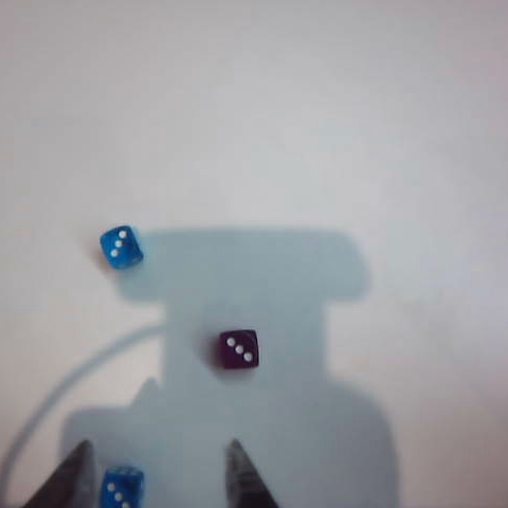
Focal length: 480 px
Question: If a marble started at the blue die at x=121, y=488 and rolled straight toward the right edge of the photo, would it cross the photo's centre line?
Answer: yes

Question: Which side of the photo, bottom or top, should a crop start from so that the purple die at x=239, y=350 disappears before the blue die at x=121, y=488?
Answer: top

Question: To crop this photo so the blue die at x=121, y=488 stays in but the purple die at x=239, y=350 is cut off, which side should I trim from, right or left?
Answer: right

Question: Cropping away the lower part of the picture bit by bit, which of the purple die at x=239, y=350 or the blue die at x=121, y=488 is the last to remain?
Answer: the purple die

